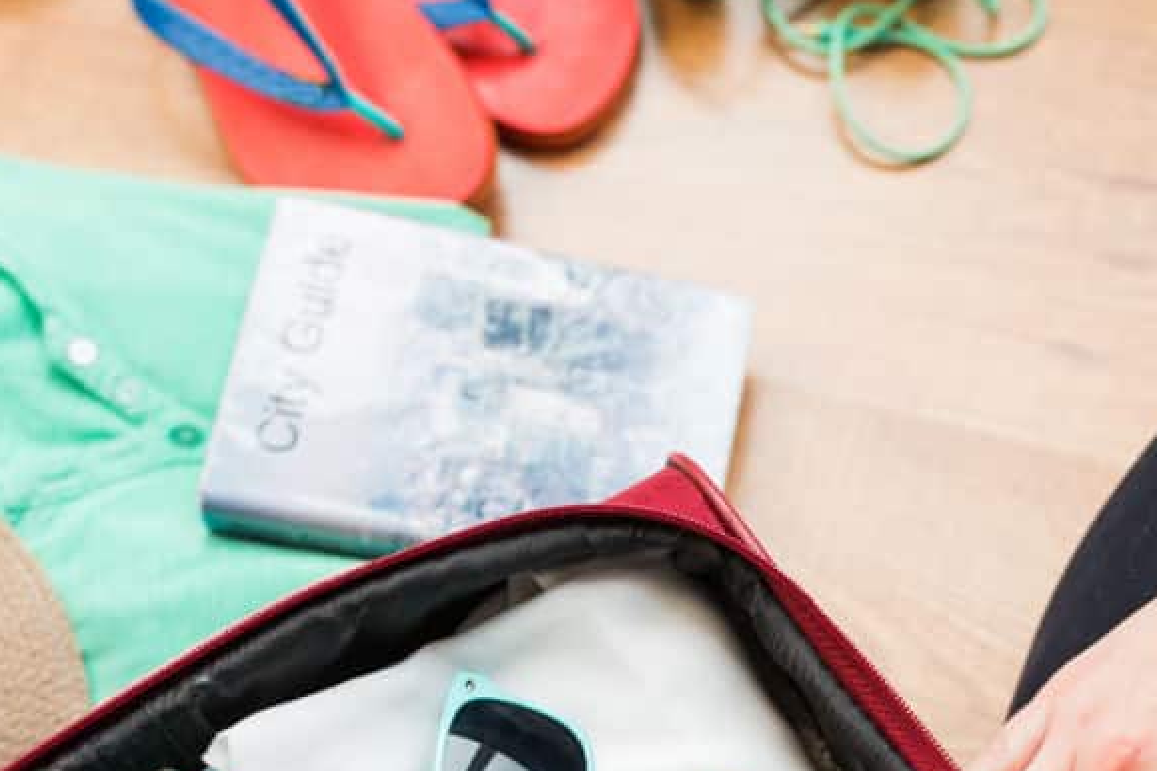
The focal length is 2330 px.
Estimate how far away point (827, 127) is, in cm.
100.8
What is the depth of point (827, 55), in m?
1.02
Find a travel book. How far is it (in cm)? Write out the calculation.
Pixel: (455, 385)
Edge pixels: (225, 399), (743, 361)
Size in the image = sqrt((743 - 225)^2 + (399 - 361)^2) = 519 px
Real size ≈ 20.7 cm
Depth = focal length * real size / size in the image = 2330 * 20.7 / 519 = 92.9 cm
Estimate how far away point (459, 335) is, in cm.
92.8
